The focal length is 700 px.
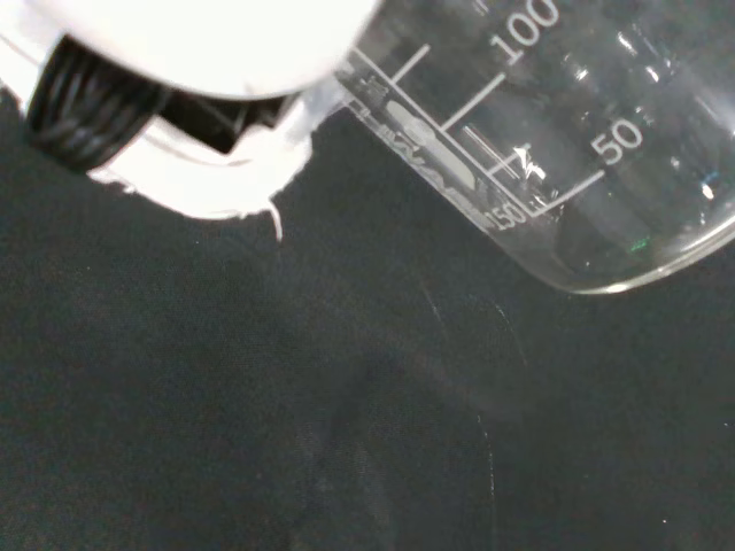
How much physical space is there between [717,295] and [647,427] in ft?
0.28

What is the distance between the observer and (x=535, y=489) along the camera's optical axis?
295mm

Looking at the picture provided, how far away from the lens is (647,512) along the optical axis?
12.82 inches

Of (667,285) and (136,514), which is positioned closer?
(136,514)

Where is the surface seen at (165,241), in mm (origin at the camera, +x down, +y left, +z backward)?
(-11, 67, -229)

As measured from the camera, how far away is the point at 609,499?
12.39 inches

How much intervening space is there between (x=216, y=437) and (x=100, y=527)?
1.65 inches

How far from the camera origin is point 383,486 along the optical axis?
0.850 ft

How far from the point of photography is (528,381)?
0.30 meters

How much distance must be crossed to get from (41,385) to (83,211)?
54 millimetres

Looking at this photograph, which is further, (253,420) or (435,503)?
(435,503)

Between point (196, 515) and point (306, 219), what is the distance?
10.7cm

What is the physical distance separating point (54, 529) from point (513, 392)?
0.584ft

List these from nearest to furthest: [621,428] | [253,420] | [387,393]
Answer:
1. [253,420]
2. [387,393]
3. [621,428]

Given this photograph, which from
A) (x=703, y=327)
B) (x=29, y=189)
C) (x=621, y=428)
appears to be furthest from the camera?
(x=703, y=327)

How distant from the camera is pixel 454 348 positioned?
282 mm

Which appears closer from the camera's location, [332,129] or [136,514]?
[136,514]

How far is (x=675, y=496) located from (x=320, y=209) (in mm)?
222

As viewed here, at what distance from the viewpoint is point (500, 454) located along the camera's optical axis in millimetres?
288

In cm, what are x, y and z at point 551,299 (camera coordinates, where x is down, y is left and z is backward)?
(1.0, -8.0, -31.1)

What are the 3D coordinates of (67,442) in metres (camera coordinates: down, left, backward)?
(0.049, 0.090, -0.209)

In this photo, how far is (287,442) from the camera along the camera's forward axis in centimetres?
24.3

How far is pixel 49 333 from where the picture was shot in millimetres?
210
